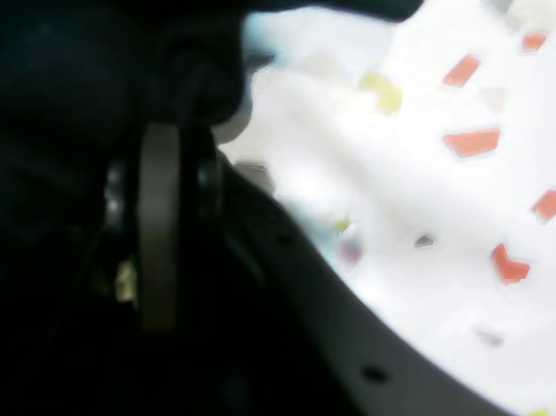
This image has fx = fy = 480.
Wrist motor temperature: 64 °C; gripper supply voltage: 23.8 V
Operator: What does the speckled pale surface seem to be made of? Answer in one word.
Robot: Terrazzo
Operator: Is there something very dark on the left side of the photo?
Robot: Yes, a very dark shape fills much of the left side.
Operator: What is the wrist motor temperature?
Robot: 64 °C
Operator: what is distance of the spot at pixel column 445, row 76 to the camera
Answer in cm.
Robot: 13.1 cm
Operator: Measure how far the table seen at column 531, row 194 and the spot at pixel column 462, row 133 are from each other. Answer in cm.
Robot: 2.5 cm
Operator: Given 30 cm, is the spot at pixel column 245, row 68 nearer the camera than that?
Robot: yes
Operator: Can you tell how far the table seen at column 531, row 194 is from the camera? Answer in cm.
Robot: 14.0 cm
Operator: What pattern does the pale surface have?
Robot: It is speckled with scattered, irregular chips of different colours, like terrazzo.
